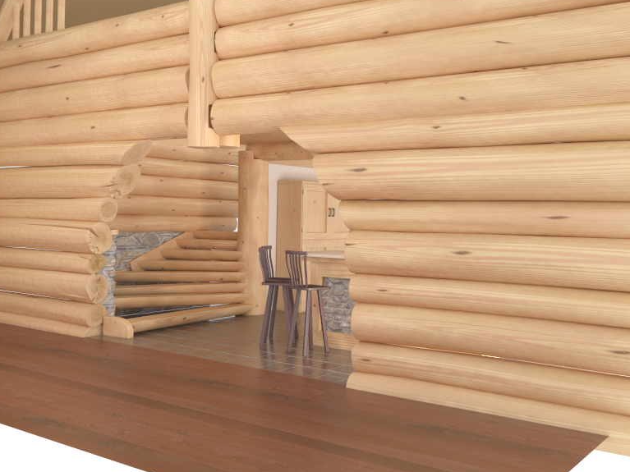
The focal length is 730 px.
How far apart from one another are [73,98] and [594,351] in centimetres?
783

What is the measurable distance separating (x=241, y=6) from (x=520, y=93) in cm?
370

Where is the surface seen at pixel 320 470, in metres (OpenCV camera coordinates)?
(0.04, 1.63, 5.13)

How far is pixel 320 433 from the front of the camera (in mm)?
5982

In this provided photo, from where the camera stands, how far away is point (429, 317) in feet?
23.4

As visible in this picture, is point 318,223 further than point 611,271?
Yes

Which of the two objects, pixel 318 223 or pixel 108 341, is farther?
pixel 318 223

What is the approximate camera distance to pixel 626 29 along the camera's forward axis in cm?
600

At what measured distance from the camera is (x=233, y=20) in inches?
345

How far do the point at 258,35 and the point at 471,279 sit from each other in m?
3.82

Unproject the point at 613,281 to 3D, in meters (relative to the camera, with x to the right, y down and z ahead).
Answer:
(2.50, 0.38, 6.10)

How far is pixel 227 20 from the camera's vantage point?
8822 millimetres

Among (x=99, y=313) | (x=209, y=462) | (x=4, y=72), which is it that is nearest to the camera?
(x=209, y=462)

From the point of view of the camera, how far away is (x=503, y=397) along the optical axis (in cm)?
669

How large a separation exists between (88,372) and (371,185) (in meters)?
3.74

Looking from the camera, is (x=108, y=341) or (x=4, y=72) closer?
(x=108, y=341)

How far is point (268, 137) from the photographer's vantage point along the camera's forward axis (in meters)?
11.9

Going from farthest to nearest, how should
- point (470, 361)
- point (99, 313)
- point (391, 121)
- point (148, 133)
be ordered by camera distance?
point (99, 313), point (148, 133), point (391, 121), point (470, 361)

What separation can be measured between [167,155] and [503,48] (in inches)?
302

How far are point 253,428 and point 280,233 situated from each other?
7640 mm

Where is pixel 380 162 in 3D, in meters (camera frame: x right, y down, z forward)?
(0.67, -0.74, 7.38)

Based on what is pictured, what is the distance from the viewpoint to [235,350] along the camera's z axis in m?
9.50

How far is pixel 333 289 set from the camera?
9.88 metres
